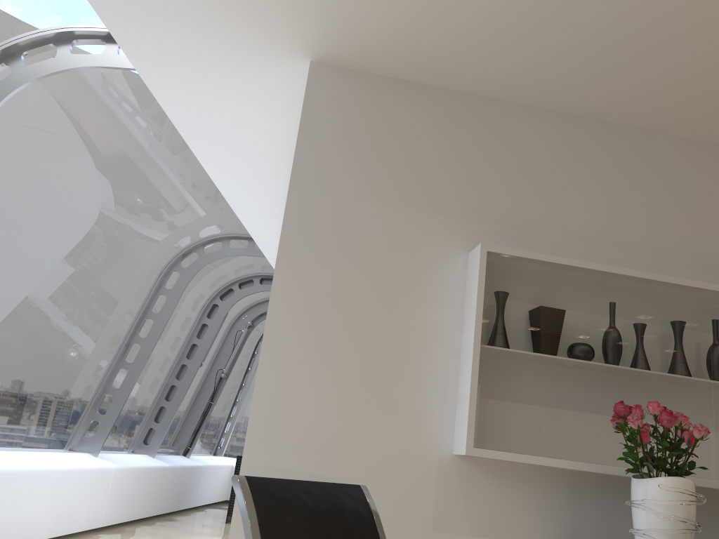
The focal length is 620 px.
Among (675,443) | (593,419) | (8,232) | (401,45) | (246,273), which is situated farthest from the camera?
(246,273)

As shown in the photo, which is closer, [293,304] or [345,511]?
[345,511]

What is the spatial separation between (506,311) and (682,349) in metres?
0.84

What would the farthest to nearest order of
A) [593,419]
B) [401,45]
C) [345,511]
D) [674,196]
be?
[674,196], [401,45], [593,419], [345,511]

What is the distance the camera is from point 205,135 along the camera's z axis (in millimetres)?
4016

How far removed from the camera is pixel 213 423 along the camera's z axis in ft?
35.0

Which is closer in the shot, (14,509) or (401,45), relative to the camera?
(401,45)

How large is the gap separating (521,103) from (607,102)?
0.42m

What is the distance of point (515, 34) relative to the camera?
2.73 m

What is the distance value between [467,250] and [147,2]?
1.87 metres

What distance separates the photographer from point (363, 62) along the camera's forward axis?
3.07 metres

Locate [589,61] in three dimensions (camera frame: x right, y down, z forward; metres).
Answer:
(1.05, -0.95, 2.84)

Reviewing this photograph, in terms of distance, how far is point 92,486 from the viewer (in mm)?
5968

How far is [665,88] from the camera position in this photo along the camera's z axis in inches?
116

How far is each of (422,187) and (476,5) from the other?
2.76 feet

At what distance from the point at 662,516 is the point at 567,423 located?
1.76ft

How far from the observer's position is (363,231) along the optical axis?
2.91 m

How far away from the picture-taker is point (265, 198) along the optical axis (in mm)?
4921

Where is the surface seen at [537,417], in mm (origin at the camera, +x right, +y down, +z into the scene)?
(751, 627, 2629)

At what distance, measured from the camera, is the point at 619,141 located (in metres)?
3.27

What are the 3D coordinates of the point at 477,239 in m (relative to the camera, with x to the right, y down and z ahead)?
(0.56, -0.14, 2.99)

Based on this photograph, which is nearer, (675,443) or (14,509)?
(675,443)

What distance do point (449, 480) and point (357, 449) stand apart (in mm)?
419
